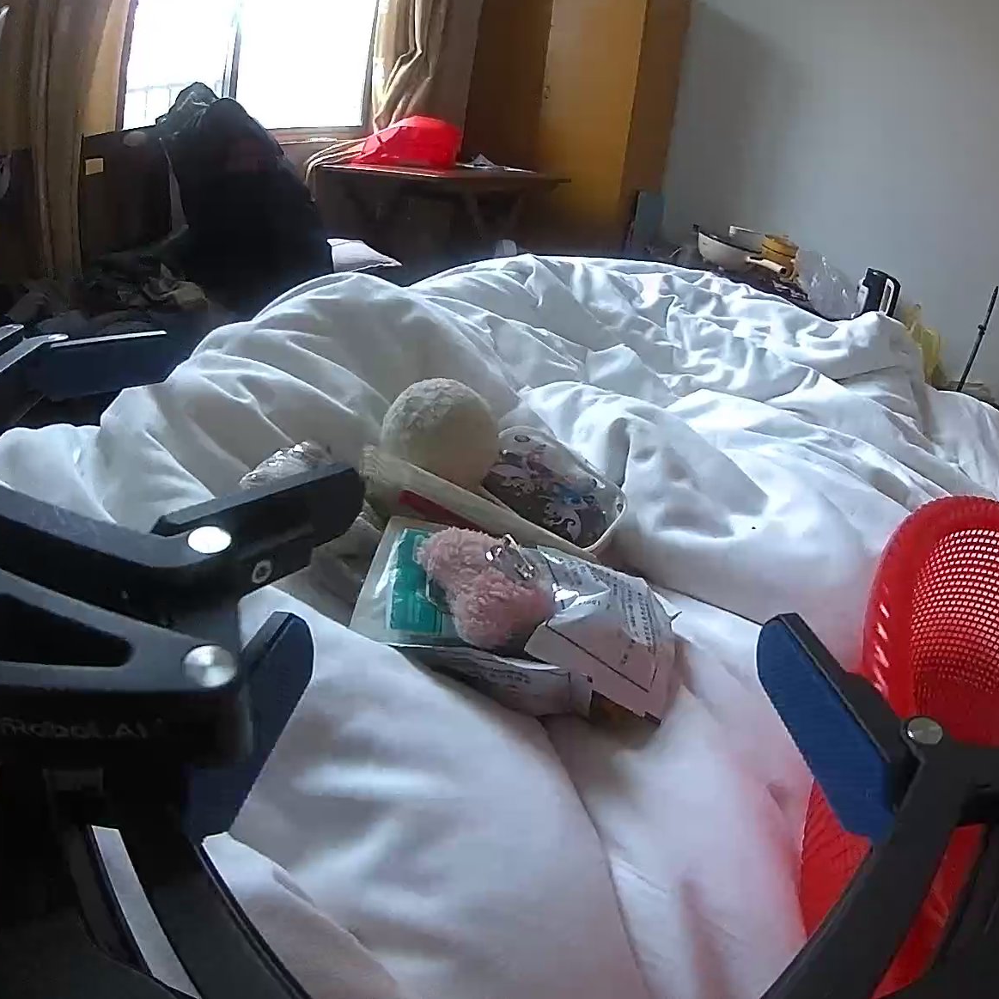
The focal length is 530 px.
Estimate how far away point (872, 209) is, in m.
1.81
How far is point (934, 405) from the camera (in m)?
0.73
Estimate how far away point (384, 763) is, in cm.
13.0
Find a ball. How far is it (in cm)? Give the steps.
Location: (440, 429)
Opposite edges: (391, 405), (499, 450)
Span in pixels = sqrt((499 - 391)^2 + (450 - 405)^2) = 117 px
Physical span ≈ 6.5 cm
Distance from the camera = focal length * physical span / span in pixels = 530 * 6.5 / 117 = 29.4 cm
